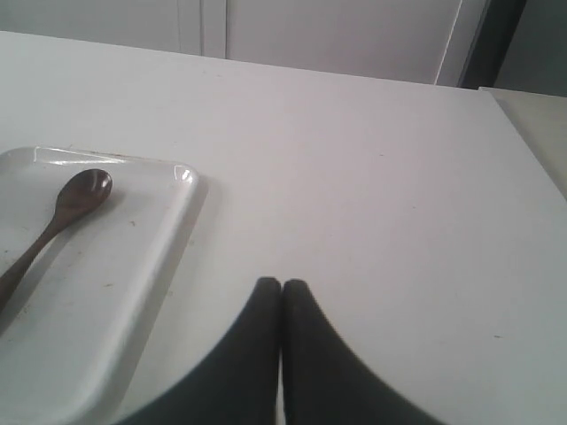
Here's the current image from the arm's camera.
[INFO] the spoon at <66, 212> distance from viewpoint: 38 cm
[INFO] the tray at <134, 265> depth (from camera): 34 cm
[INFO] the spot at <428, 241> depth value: 39 cm
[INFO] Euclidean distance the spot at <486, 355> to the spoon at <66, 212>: 34 cm
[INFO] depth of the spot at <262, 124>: 56 cm
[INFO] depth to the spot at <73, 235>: 36 cm
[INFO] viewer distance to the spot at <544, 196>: 47 cm
